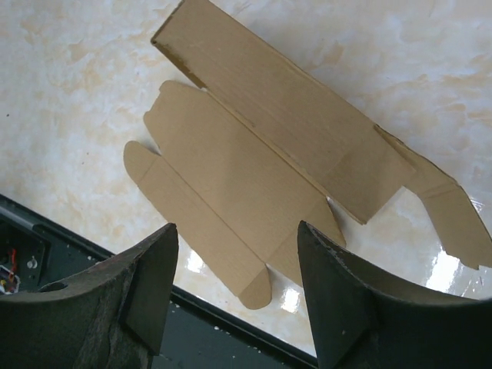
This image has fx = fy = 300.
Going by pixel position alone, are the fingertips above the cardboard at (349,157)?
No.
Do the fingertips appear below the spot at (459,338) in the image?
No.
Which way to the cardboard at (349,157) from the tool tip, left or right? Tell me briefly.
In this image, the cardboard at (349,157) sits on the gripper's right.
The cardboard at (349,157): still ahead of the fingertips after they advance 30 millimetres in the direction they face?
yes
